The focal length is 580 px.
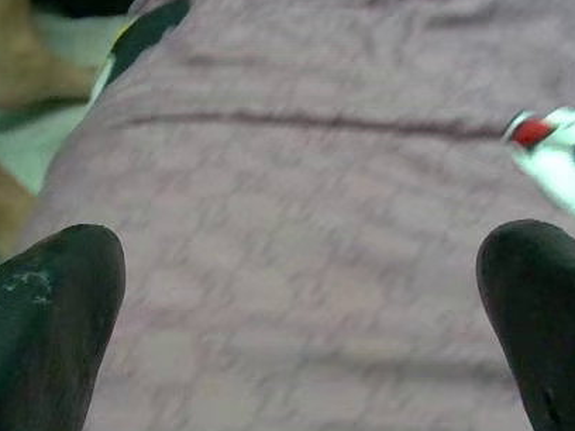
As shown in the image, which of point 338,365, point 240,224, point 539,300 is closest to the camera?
point 539,300

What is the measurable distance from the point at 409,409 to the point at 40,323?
5.62 inches

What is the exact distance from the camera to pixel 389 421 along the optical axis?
0.586ft

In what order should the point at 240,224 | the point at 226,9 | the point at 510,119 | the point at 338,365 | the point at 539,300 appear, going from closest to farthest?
1. the point at 539,300
2. the point at 338,365
3. the point at 240,224
4. the point at 510,119
5. the point at 226,9

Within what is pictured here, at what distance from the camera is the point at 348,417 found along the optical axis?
0.580ft

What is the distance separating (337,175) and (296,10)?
5.98 inches

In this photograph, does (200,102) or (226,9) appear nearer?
(200,102)

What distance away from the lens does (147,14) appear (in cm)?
40.0

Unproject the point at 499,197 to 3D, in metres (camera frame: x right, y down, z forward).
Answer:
(0.090, -0.008, 0.250)

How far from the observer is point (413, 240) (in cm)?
23.0

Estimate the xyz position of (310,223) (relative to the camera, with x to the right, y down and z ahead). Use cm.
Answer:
(0.9, 0.3, 23.4)

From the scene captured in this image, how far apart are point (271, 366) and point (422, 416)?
5.0 centimetres

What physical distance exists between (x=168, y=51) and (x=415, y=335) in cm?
22.6

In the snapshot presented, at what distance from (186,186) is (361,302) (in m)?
0.092

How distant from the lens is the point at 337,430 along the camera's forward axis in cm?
17.5

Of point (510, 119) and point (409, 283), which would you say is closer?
point (409, 283)

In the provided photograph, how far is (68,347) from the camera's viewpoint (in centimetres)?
7.5

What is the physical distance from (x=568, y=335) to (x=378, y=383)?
11.6 cm

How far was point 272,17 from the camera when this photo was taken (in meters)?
0.353

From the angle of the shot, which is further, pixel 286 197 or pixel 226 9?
pixel 226 9

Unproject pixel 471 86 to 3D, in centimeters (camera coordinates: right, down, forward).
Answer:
(9.5, -6.7, 30.3)

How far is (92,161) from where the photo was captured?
0.269 meters

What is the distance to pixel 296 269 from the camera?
0.713 feet
